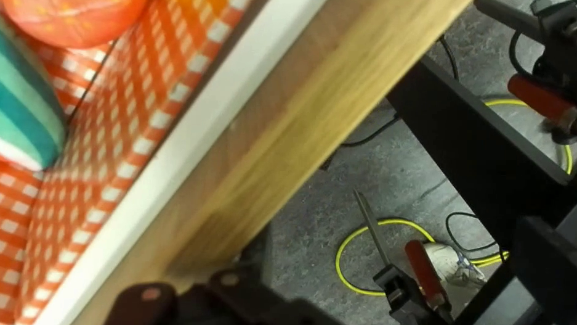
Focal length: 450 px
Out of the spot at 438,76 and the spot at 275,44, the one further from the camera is the spot at 438,76.
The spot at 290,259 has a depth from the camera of 1283 millimetres.
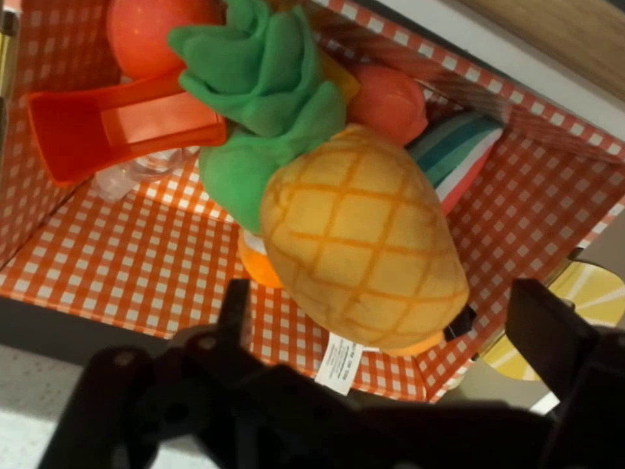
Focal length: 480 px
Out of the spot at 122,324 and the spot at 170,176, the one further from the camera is the spot at 170,176.
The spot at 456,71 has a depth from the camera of 180 millimetres.
